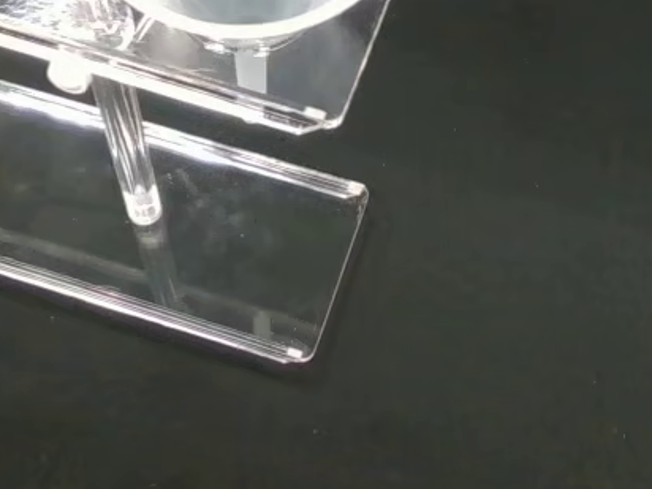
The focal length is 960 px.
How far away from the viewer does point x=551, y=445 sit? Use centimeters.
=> The camera is 42.3 centimetres from point x=551, y=445.
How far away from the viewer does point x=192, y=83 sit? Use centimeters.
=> The camera is 29.0 centimetres from point x=192, y=83.
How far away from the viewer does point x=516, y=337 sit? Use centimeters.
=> The camera is 44.5 centimetres from point x=516, y=337.
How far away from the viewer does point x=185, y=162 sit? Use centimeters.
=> The camera is 47.8 centimetres from point x=185, y=162.
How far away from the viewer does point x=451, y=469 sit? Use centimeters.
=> The camera is 41.6 centimetres from point x=451, y=469.
